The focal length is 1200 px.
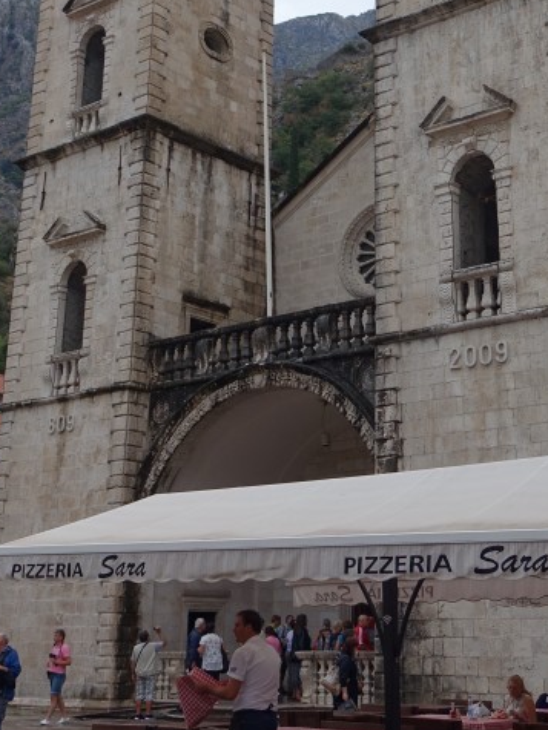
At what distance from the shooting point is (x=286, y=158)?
62.2 meters

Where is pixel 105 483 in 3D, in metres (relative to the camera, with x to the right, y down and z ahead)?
(-2.98, 2.07, 22.21)

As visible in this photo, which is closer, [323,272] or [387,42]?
[387,42]

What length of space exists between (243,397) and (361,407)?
293 centimetres

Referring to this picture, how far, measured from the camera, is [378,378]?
60.6 feet

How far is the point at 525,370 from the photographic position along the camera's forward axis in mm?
16813

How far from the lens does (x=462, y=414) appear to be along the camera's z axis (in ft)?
56.9

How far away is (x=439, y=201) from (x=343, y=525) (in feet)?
35.0

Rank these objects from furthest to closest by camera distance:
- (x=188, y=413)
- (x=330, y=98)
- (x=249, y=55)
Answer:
1. (x=330, y=98)
2. (x=249, y=55)
3. (x=188, y=413)

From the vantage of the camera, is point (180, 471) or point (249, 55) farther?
point (249, 55)

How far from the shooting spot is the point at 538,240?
1712cm

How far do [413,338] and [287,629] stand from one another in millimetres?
5103

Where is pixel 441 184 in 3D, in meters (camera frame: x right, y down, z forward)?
(2.61, -2.81, 18.53)

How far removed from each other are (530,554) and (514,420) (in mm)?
9388

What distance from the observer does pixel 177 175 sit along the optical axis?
78.3ft

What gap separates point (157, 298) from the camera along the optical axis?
23070mm

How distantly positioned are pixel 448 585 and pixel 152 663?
9018 millimetres

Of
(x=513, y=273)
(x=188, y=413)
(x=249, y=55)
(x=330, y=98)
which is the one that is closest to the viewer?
(x=513, y=273)

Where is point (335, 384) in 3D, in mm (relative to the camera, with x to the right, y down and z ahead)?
(985, 291, 19352)

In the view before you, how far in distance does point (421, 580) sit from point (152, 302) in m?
14.1

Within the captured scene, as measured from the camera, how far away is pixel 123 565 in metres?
9.67

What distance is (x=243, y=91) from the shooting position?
26.0 metres

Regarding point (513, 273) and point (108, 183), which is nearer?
point (513, 273)
